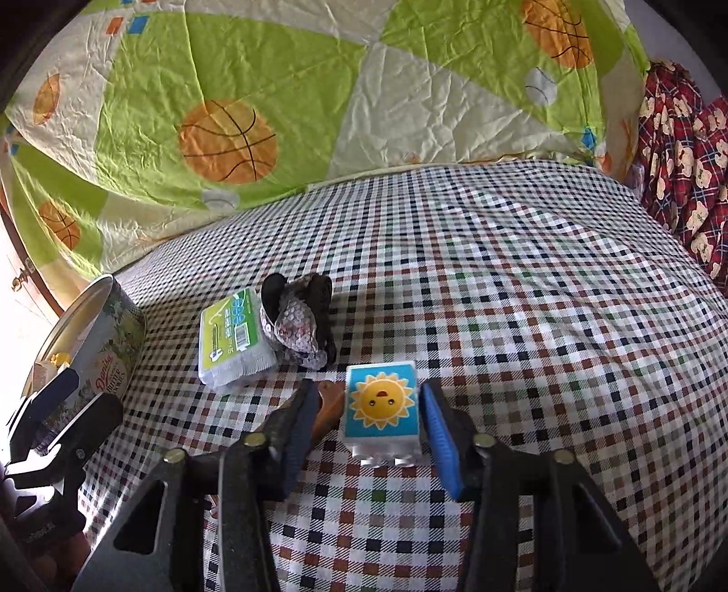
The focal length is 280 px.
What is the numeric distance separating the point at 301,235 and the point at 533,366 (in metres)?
0.268

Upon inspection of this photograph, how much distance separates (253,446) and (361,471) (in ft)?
0.222

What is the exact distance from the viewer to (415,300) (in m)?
0.195

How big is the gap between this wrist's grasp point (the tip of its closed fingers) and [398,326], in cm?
6.2

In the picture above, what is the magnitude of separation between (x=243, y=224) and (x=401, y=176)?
0.246 metres

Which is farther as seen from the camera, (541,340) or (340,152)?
(340,152)

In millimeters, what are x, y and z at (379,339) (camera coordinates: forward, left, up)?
(177, -8, -16)

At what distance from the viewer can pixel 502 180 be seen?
12.03 inches

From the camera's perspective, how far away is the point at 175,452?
64mm

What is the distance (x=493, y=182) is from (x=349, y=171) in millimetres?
211

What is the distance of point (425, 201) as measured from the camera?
30.1 cm

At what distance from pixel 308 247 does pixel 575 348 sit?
25.4 centimetres

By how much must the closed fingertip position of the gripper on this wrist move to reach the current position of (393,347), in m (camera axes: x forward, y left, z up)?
(0.041, -0.015, 0.016)

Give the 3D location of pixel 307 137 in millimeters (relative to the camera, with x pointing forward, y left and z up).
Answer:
(334, 85, 250)

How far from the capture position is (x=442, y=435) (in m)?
0.082

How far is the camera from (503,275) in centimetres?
19.1

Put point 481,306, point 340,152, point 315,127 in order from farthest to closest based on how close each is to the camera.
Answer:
point 340,152, point 315,127, point 481,306

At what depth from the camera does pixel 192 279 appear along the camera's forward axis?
0.997 feet

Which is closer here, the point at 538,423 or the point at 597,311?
the point at 538,423

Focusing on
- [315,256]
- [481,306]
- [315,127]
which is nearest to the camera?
[481,306]

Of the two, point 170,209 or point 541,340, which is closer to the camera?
point 541,340

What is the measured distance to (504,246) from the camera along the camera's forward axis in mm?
218

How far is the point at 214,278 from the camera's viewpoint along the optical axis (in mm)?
288

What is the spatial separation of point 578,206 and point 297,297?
318 millimetres

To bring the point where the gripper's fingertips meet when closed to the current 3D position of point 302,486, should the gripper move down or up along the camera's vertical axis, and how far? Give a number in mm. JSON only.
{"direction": "down", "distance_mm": 49}

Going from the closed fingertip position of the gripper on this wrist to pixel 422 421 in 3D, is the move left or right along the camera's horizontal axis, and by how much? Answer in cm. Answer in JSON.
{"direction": "right", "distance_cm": 2.0}

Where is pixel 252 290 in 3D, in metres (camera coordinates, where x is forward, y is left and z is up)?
(0.206, 0.090, 0.018)
